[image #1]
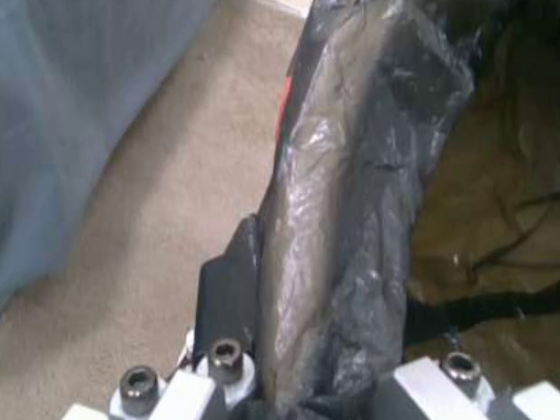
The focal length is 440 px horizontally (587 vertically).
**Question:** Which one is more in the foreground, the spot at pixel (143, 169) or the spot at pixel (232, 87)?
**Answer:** the spot at pixel (143, 169)

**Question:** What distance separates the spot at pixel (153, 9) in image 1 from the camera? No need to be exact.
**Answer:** about 17in

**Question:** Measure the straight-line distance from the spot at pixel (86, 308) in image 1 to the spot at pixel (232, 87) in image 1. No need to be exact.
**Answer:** about 16in

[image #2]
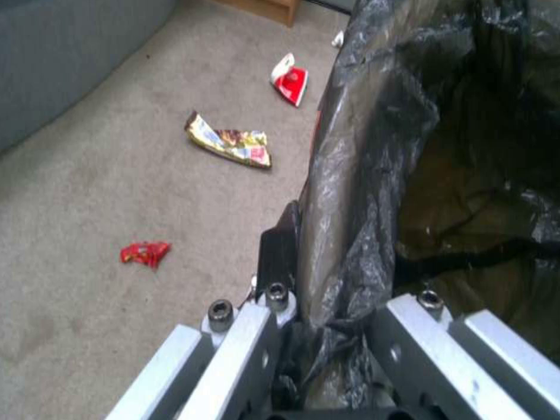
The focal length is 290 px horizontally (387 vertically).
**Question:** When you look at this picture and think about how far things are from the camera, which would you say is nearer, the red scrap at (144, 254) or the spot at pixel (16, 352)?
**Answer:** the spot at pixel (16, 352)

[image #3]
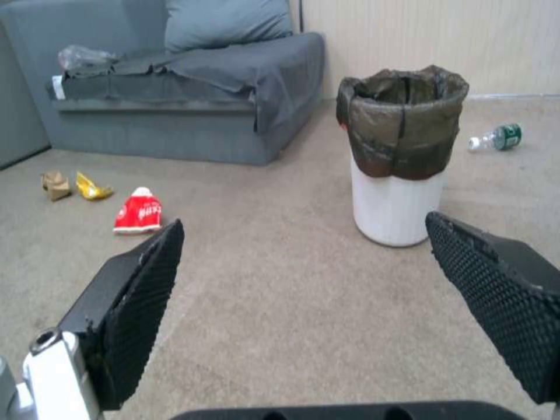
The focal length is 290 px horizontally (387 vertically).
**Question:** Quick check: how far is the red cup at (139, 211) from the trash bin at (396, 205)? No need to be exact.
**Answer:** about 27in

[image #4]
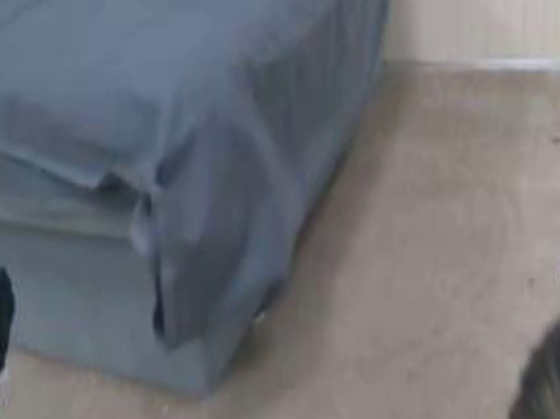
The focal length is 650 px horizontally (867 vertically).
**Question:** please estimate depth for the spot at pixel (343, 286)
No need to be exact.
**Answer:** about 33in

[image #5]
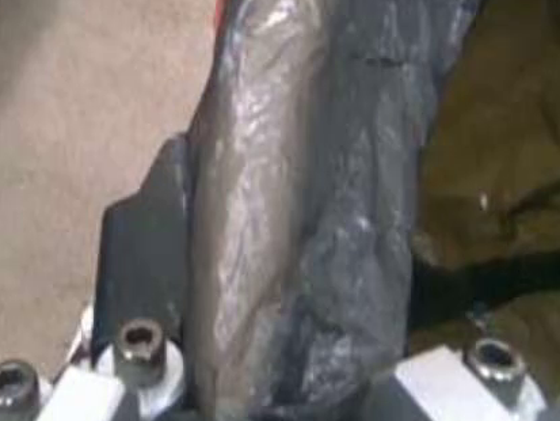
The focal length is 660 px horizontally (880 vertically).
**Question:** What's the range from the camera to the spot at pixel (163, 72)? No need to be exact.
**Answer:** about 25in

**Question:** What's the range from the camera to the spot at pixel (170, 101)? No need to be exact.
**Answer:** about 24in

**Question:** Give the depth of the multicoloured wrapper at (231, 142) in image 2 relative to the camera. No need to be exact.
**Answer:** about 26in

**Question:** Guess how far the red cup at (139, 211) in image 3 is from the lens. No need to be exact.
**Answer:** about 32in

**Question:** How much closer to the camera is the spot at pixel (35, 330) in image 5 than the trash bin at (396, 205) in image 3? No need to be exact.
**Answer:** 7in

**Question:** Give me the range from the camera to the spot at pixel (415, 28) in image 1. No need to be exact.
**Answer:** about 5in

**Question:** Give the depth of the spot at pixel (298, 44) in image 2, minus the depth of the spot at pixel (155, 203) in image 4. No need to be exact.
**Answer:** 21in

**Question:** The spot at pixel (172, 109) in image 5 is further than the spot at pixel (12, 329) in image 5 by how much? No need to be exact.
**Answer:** about 6in

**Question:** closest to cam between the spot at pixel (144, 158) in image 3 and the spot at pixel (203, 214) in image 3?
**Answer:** the spot at pixel (203, 214) in image 3

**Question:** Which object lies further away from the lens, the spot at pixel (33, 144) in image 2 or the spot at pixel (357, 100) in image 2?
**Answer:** the spot at pixel (33, 144) in image 2

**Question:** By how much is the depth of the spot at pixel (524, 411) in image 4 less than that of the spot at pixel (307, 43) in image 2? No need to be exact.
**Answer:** 29in

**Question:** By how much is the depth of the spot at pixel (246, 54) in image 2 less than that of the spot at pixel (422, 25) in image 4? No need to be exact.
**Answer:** 13in

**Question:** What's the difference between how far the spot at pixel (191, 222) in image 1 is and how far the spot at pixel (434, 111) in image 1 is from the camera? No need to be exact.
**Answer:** about 17in

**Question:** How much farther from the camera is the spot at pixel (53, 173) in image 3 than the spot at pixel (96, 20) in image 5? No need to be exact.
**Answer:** 19in

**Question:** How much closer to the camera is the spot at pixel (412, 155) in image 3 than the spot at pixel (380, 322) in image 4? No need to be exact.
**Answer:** 9in

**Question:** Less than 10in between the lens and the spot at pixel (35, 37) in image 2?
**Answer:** nope

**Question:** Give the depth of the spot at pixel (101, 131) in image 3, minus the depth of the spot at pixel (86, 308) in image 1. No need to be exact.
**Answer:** 37in

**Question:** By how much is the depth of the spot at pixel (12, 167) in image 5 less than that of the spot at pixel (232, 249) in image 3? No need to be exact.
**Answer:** 8in

